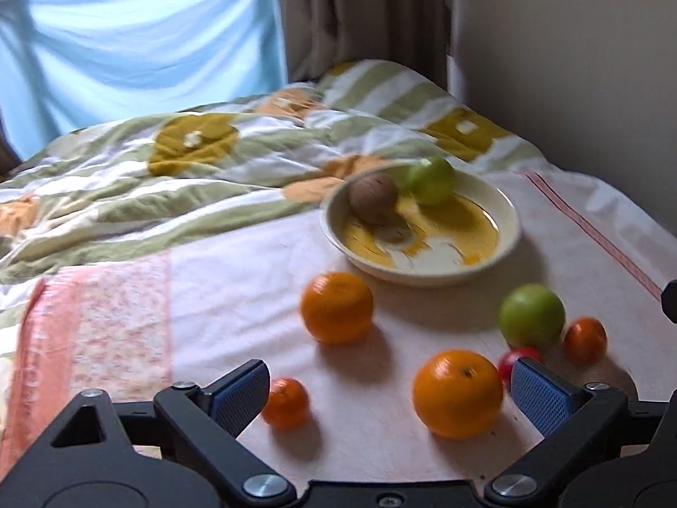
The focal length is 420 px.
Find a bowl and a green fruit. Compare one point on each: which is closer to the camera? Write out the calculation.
Bowl: at (439, 272), depth ~ 35.4 cm
Green fruit: at (533, 316), depth ~ 31.3 cm
Comparison: 31.3 < 35.4
Closer: green fruit
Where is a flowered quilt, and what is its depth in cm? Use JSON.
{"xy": [121, 191], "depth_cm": 86.1}
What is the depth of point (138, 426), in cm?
8.5
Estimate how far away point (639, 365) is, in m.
0.317
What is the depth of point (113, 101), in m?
1.249
